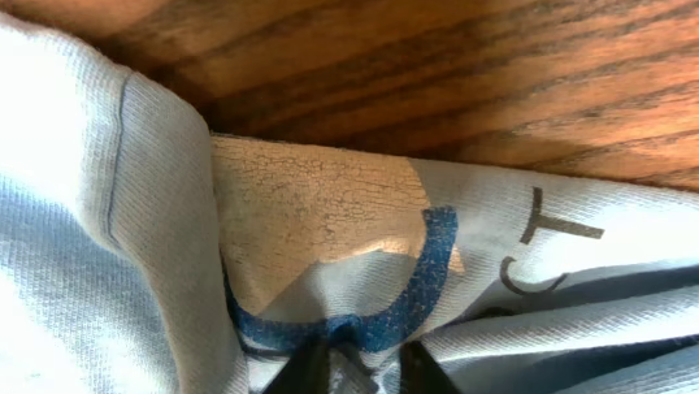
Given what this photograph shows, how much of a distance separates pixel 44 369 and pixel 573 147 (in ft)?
0.45

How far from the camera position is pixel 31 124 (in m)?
0.08

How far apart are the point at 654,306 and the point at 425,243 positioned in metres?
0.05

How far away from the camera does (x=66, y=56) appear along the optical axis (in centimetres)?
7.6

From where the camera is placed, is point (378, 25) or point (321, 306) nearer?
point (378, 25)

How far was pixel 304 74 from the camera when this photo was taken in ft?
0.26

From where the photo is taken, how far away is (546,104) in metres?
0.07

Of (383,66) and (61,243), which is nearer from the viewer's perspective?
(383,66)

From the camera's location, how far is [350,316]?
0.307 feet

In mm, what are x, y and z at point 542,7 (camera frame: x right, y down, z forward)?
(32, -31, 68)

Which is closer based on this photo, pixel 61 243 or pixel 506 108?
pixel 506 108

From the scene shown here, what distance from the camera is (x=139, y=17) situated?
0.261 ft

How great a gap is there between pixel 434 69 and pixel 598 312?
6.1cm

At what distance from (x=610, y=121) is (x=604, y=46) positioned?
14 millimetres

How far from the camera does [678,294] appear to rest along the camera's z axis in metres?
0.08

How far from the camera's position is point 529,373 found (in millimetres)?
97

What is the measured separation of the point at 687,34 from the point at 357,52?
0.179ft

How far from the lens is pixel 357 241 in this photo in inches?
3.43

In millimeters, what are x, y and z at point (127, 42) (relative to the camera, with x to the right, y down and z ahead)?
(-42, -29, 82)

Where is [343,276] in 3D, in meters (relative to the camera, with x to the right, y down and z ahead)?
(-0.001, 0.017, 0.091)

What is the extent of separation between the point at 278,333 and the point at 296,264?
19mm
